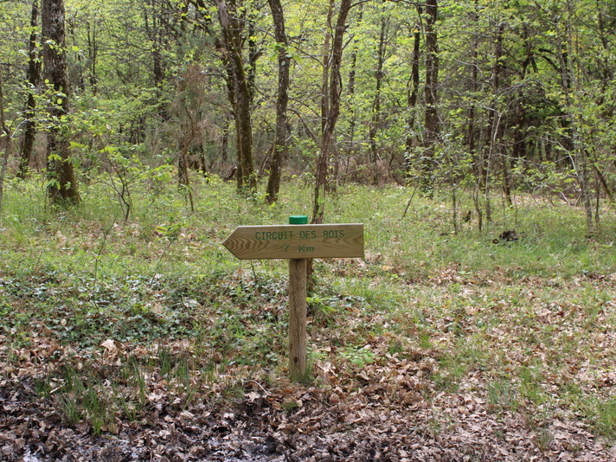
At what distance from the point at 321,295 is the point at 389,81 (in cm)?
1654

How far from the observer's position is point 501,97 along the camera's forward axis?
33.9ft

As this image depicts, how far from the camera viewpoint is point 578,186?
1143 centimetres

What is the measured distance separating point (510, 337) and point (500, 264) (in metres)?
3.27

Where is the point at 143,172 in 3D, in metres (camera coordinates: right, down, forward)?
(-2.61, -0.93, 7.45)

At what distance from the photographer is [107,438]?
11.2 feet

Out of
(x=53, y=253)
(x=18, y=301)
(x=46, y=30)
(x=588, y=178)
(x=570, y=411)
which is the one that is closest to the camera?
(x=570, y=411)

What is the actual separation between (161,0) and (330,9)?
14.3m

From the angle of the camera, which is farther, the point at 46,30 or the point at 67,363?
the point at 46,30

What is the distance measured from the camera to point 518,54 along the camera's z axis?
14889mm

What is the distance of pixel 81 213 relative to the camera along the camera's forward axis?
929 centimetres

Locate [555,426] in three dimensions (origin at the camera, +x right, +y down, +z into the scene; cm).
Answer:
(193, 152, 365)

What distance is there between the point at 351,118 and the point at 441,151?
759 cm

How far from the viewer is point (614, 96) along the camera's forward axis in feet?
34.1

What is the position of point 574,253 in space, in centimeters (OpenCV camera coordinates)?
(514, 44, 904)

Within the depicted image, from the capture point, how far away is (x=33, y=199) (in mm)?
9990

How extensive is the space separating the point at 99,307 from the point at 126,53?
19.2 meters

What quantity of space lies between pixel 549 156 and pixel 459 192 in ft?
41.7

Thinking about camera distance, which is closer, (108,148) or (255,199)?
(108,148)

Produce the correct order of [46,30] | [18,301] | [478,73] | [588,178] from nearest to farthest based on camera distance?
[18,301], [46,30], [588,178], [478,73]

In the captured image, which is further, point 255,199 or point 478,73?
point 478,73

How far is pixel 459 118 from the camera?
14327 millimetres

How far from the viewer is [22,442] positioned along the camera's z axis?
3.27 meters
